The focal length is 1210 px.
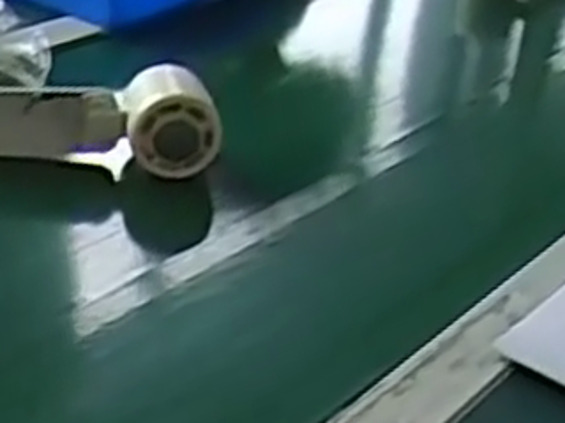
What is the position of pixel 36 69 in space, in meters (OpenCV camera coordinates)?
(-0.176, -0.102, 0.863)

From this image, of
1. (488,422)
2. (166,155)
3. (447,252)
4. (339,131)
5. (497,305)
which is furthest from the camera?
(339,131)

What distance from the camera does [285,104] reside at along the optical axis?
5.191 feet

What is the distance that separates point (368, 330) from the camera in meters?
0.641

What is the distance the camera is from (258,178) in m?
1.623

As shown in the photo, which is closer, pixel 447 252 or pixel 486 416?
pixel 486 416

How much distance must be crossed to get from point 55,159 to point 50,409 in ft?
0.813

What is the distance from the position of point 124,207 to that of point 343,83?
82.3 centimetres

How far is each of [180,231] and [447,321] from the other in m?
0.199

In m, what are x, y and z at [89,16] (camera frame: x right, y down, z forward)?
(-0.153, -0.155, 0.958)

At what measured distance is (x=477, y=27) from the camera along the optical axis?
4.204ft

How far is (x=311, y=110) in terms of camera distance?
62.03 inches

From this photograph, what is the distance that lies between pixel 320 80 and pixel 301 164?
0.118 meters

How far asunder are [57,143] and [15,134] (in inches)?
1.05

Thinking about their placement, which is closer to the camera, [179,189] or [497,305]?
[497,305]

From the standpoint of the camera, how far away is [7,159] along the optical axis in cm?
76.4

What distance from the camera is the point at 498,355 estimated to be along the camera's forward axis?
61.0 centimetres

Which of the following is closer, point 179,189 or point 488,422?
point 488,422

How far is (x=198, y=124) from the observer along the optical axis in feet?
2.429

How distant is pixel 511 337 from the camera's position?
622 millimetres

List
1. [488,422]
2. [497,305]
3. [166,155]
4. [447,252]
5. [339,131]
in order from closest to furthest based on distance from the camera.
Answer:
[488,422] < [497,305] < [166,155] < [447,252] < [339,131]

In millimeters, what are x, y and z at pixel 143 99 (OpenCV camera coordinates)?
(-85, -69, 741)

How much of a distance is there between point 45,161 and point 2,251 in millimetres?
66
